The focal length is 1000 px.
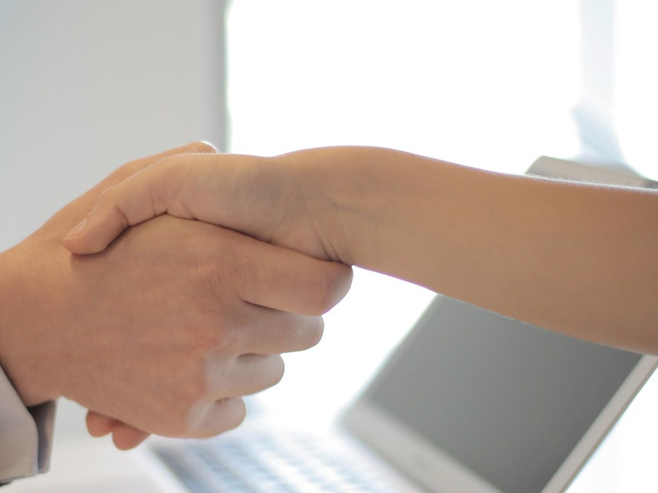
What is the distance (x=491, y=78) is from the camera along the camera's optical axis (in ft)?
10.3

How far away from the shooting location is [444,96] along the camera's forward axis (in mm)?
3216

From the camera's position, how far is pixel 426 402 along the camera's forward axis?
925 mm

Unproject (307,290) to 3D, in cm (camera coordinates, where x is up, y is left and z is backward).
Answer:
(-3, 2, -72)

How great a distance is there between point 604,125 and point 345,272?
75cm

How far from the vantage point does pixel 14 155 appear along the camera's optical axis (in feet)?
10.0

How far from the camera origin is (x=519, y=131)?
125 inches

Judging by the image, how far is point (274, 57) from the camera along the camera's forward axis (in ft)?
10.5

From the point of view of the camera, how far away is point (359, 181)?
68 centimetres

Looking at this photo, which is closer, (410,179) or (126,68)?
(410,179)

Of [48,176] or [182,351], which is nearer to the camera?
[182,351]

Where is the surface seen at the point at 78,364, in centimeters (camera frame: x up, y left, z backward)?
(-9, 19, -74)

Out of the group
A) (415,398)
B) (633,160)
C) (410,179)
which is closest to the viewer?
(410,179)

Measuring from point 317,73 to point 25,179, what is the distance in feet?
3.23

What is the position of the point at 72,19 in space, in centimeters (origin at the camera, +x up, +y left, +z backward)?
(71, 80, -308)

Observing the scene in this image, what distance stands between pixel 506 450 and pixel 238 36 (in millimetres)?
2582

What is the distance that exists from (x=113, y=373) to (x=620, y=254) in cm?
38

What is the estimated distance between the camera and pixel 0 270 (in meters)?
0.75

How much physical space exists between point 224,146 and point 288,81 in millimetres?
305

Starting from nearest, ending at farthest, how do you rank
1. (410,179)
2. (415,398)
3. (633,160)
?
1. (410,179)
2. (415,398)
3. (633,160)

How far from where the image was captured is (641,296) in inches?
23.4

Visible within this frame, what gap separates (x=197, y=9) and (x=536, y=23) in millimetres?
1019

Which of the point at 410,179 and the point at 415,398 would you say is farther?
the point at 415,398
